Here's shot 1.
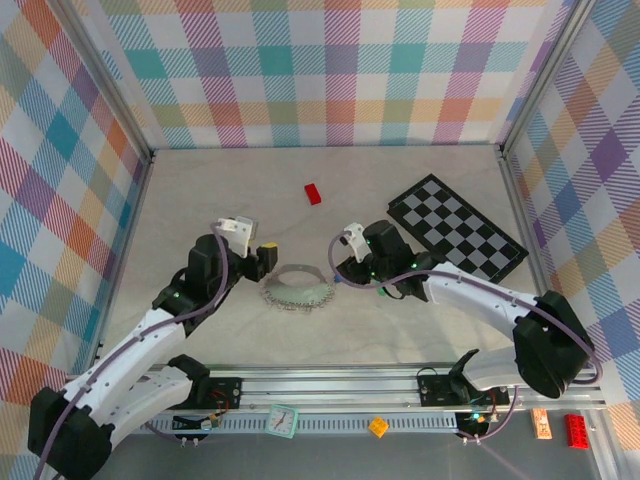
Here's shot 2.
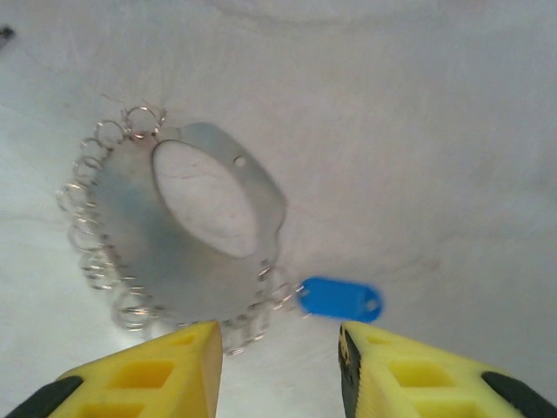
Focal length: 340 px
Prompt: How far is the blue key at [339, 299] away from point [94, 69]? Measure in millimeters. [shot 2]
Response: 283 millimetres

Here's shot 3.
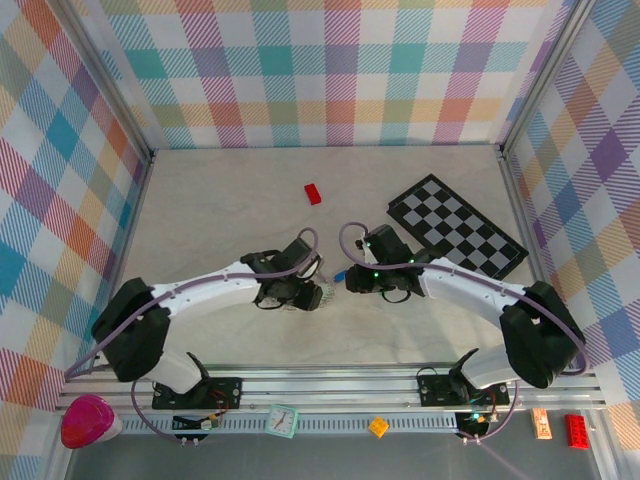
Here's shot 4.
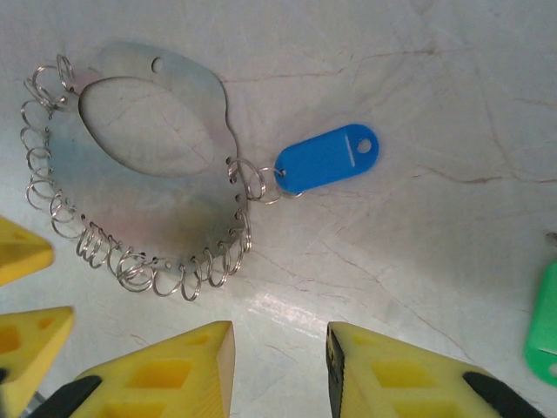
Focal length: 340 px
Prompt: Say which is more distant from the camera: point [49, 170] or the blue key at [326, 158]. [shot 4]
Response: point [49, 170]

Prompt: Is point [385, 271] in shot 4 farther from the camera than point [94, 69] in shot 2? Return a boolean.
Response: false

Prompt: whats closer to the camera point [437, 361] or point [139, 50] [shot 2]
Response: point [437, 361]

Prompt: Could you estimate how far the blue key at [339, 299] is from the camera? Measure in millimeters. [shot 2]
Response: 199 millimetres

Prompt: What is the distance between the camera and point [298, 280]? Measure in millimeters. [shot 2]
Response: 210 millimetres

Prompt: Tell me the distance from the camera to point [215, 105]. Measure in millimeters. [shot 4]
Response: 178 millimetres

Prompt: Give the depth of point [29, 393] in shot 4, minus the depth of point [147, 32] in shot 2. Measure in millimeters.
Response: -182 millimetres

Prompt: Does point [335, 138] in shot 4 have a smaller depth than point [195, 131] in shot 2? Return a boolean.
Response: true

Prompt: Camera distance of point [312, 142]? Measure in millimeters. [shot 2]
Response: 237 millimetres

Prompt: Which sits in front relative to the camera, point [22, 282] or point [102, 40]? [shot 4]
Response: point [102, 40]

